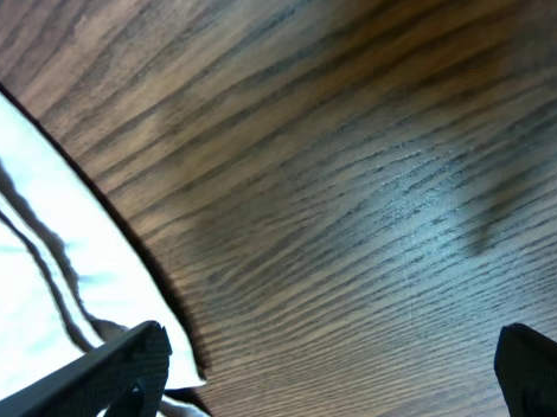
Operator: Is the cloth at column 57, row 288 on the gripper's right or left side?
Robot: left
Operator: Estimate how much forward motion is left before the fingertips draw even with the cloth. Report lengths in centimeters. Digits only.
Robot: 4.2
